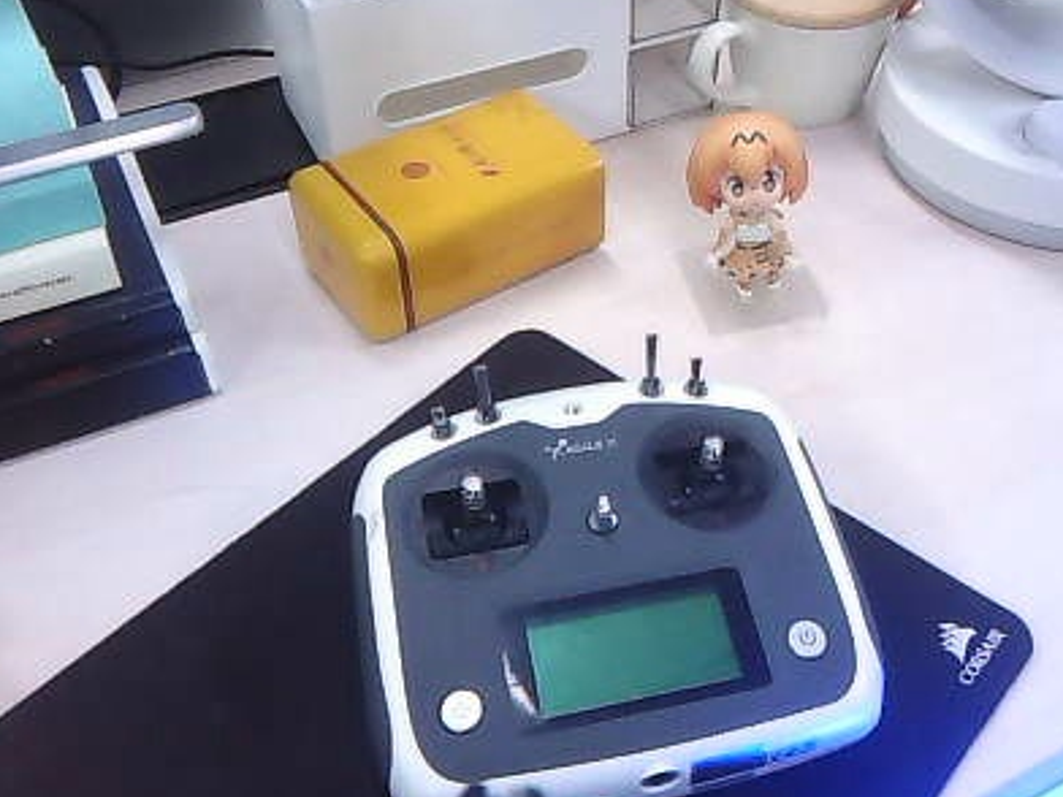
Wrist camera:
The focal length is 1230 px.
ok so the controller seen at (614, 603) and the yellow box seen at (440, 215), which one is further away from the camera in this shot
I think the yellow box.
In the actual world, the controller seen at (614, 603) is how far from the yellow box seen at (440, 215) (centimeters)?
roughly 22.3 centimeters
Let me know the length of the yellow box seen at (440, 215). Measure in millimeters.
That's around 150 millimeters.
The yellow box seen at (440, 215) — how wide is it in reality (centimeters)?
Best guess: 9.0 centimeters.
